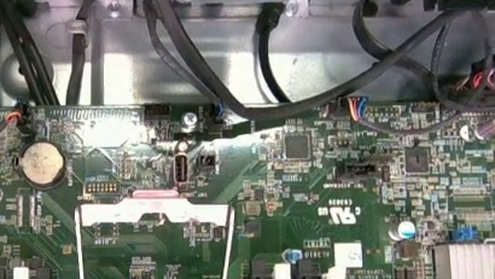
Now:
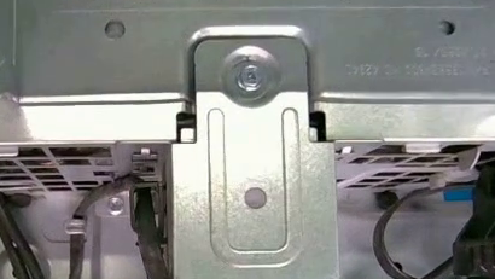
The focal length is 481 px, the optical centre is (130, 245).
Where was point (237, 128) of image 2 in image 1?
out of view
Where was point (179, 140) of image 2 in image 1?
out of view
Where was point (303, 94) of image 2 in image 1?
out of view
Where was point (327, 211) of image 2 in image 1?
out of view
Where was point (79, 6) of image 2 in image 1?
out of view
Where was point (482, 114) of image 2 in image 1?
out of view
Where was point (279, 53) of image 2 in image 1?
out of view
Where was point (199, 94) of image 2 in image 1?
out of view
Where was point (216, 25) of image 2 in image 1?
out of view
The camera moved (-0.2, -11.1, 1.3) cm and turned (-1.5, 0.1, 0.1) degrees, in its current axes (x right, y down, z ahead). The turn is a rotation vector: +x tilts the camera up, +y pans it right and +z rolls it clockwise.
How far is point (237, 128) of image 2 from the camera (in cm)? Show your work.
Match in image 1: out of view, so can't triangulate
Estimated depth ~ 14.1 cm
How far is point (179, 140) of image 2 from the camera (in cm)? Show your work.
Match in image 1: out of view, so can't triangulate
Estimated depth ~ 14.6 cm
